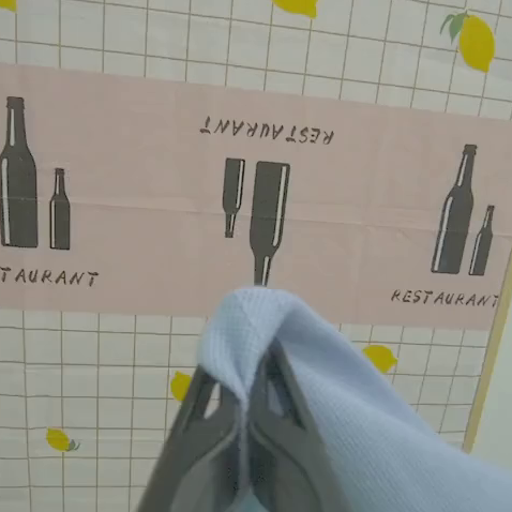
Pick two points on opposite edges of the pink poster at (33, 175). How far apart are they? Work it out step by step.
Actual span ≈ 28.0 cm
Edges: (27, 308), (39, 67)
Apparent span = √((39 - 27)² + (308 - 67)²) = 241 px
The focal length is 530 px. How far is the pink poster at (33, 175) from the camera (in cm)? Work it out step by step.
Depth = focal length × actual span / apparent span = 530 × 28.0 / 241 = 61.6 cm
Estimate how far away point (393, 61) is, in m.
0.627
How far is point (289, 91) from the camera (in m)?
0.623
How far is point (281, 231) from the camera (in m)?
0.675
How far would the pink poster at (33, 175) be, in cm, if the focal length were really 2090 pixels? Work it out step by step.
Depth = focal length × actual span / apparent span = 2090 × 28.0 / 241 = 242.8 cm
